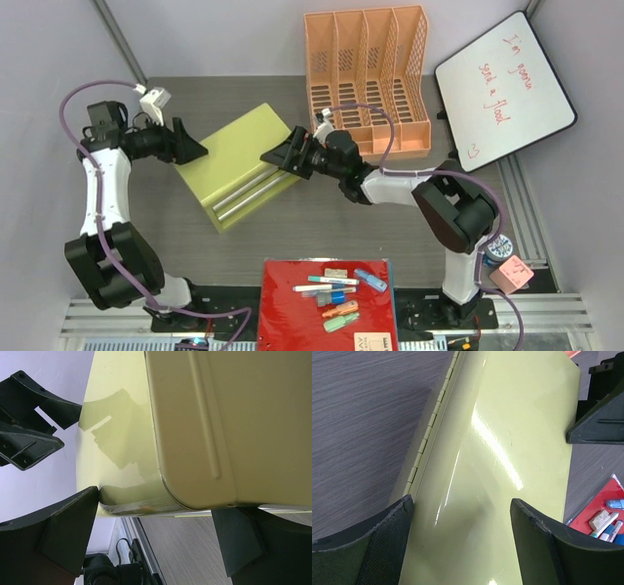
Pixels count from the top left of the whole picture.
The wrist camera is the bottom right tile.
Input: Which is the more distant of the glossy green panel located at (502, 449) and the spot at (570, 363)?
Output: the spot at (570, 363)
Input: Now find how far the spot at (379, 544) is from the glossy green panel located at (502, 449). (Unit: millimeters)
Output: approx. 122 millimeters
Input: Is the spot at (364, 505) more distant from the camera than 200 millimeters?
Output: yes
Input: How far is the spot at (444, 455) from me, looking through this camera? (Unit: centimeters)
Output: approx. 15.5 centimeters
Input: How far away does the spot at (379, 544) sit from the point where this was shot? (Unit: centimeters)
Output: approx. 8.8 centimeters
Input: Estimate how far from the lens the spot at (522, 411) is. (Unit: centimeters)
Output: approx. 19.9 centimeters
